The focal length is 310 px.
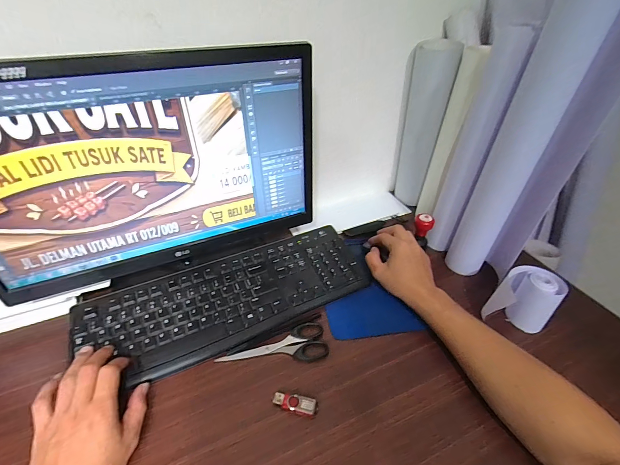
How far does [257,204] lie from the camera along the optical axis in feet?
1.58

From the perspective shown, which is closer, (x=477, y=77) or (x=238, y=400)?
(x=238, y=400)

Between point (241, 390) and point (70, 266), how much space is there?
0.28 meters

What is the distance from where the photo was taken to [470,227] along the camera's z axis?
52.8 cm

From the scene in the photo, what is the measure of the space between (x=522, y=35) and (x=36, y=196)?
600 millimetres

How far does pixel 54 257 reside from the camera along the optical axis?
0.40m

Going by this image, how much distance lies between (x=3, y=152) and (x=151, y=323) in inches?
10.26

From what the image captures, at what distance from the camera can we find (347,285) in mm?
513

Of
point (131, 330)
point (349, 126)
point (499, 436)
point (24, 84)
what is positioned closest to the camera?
point (24, 84)

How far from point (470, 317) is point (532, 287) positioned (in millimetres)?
104

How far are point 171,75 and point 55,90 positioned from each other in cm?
11.0

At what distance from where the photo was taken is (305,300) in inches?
19.23

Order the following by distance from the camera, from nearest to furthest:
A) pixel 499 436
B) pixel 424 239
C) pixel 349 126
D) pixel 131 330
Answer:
pixel 499 436 < pixel 131 330 < pixel 424 239 < pixel 349 126

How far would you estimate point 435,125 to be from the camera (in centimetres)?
58.7

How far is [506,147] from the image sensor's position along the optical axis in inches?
17.07

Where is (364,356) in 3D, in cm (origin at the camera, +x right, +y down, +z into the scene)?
(7.8, 17.7, 44.2)

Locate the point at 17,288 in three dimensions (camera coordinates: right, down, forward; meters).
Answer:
(-0.371, 0.071, 0.393)

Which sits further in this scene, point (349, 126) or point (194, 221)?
point (349, 126)

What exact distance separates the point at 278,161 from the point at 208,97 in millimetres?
128

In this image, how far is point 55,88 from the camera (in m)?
0.31

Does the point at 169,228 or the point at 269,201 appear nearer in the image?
the point at 169,228

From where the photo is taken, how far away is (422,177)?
65.2 centimetres

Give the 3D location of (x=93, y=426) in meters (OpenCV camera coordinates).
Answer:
(-0.219, 0.196, 0.313)
